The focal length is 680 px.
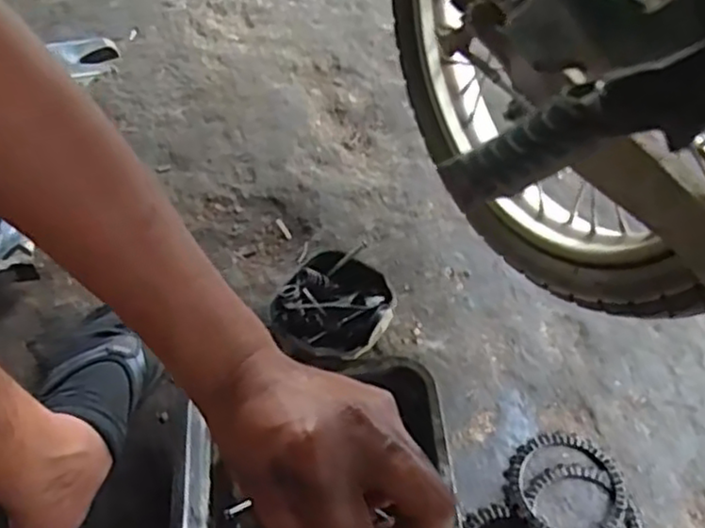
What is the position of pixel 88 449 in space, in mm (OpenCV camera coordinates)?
(-229, 160, 582)

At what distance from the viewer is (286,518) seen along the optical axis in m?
0.339

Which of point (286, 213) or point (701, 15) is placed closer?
point (701, 15)

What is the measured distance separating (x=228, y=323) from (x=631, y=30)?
0.262 meters

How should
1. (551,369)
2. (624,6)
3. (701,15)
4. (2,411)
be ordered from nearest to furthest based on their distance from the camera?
(701,15), (624,6), (2,411), (551,369)

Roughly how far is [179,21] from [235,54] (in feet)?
0.395

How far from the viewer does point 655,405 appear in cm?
71.9

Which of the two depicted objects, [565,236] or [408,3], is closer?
[565,236]

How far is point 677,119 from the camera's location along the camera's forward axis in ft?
1.081

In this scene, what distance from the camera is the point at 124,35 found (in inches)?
40.72

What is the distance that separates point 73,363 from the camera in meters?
0.683

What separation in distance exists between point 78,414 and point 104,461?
0.049 m

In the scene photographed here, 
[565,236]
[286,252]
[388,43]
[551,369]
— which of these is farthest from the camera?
[388,43]

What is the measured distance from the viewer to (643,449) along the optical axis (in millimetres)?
693

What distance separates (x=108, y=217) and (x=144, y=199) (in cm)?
1.9

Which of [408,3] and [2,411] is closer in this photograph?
[2,411]

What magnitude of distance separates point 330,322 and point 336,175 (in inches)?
9.78

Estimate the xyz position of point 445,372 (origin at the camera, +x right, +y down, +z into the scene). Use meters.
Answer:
(0.102, 0.120, 0.743)

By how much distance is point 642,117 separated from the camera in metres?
0.331

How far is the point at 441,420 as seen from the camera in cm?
67.3

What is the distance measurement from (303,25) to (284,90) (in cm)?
13.8

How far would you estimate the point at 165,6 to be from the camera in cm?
109.6

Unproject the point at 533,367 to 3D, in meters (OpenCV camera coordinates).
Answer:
(0.200, 0.114, 0.750)
